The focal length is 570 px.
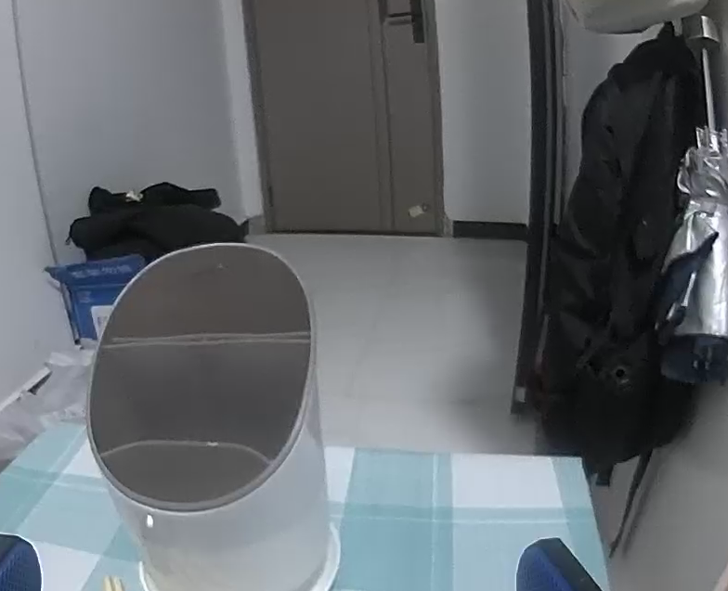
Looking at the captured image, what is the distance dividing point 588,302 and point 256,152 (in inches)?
89.66

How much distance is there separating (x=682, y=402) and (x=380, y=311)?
1284mm

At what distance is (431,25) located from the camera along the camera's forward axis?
7.461 feet

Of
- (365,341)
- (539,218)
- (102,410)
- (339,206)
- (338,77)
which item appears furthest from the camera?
(339,206)

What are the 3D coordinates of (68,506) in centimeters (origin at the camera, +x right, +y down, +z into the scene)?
(-20.7, 14.6, 34.4)

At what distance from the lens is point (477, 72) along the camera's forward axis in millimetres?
2313

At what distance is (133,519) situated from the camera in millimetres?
224

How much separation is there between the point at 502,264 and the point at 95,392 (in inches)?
81.16

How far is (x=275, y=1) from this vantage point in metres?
2.343

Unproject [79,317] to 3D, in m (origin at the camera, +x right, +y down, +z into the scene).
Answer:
(-0.742, 0.044, 1.372)

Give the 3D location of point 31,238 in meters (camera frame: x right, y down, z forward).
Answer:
(-0.796, -0.161, 1.221)

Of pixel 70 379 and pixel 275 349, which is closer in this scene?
pixel 275 349

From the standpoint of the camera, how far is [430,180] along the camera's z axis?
2.538 meters

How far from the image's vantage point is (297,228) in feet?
8.993

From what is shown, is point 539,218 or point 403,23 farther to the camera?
point 403,23

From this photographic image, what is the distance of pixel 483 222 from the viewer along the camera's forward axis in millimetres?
2554

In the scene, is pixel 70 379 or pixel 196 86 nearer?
pixel 70 379

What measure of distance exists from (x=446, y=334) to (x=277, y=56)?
5.198ft

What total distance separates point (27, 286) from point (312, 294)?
958 mm

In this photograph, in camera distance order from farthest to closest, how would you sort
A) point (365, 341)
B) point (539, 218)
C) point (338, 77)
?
point (338, 77), point (365, 341), point (539, 218)

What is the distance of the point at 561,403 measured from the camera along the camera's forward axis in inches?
22.96

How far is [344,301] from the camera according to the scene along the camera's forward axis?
1.859m

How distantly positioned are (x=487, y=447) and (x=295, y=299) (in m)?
0.925
